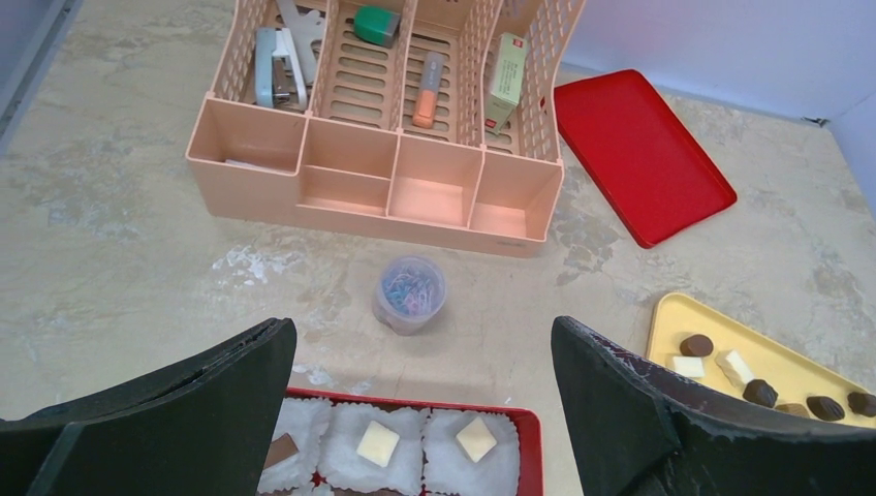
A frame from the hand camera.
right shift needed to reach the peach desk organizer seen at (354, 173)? No.
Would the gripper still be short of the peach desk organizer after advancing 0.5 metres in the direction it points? No.
